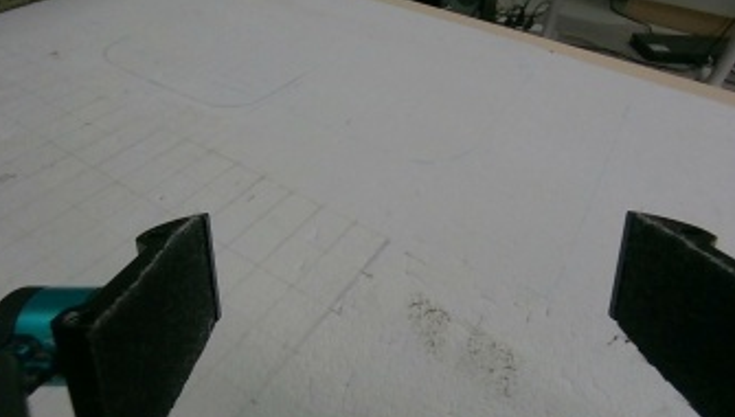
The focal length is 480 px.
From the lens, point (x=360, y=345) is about 185 mm away.
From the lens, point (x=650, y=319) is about 88 mm away.
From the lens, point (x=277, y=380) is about 172 mm away.
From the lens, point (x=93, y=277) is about 200 mm away.
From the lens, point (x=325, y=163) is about 267 mm away.
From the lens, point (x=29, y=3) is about 404 mm away.
